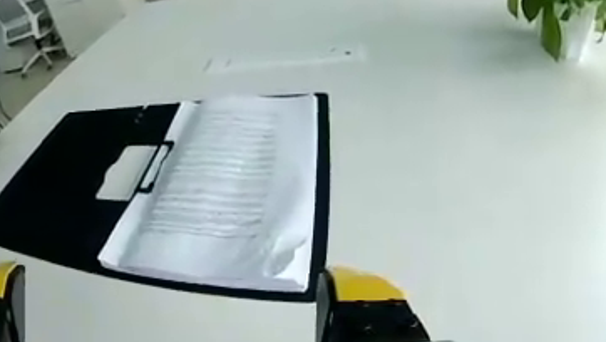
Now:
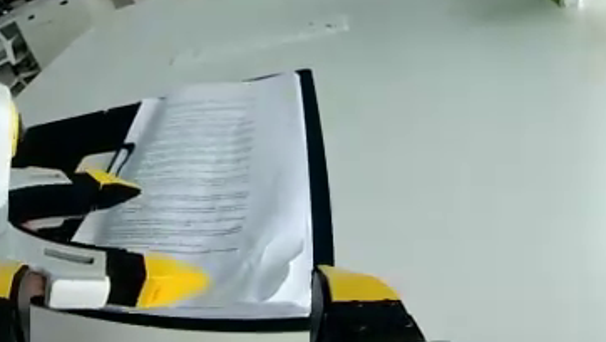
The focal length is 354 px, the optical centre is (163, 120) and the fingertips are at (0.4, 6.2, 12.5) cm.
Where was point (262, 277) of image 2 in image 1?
[273, 259]
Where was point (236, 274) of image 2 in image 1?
[254, 255]
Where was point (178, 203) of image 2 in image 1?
[210, 197]
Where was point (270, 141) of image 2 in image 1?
[289, 153]
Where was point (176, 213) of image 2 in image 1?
[209, 205]
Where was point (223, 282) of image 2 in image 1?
[243, 260]
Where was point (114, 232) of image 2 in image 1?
[156, 215]
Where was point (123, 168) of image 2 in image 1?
[164, 162]
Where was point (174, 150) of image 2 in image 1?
[209, 152]
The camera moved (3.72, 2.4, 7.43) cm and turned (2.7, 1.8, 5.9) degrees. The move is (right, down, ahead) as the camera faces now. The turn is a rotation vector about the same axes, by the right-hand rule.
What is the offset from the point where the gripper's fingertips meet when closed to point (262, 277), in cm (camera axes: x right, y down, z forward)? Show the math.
In image 1: (273, 259)
Lens distortion: too large to triangulate
Estimated depth ~ 20.8 cm
Right of the camera ~ 6.4 cm
Down from the camera ~ 10.2 cm
From the fingertips = (right, down, depth) - fingertips = (6.4, 10.2, 20.8) - (0.4, 6.2, 12.5) = (6.0, 4.0, 8.3) cm
If I closed now, would that point be between the fingertips? no
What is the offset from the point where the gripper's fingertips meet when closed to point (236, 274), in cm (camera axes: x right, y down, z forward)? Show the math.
In image 1: (254, 255)
Lens distortion: too large to triangulate
Estimated depth ~ 21.9 cm
Right of the camera ~ 4.9 cm
Down from the camera ~ 10.4 cm
From the fingertips = (right, down, depth) - fingertips = (4.9, 10.4, 21.9) - (0.4, 6.2, 12.5) = (4.5, 4.2, 9.4) cm
If I closed now, would that point be between the fingertips? no
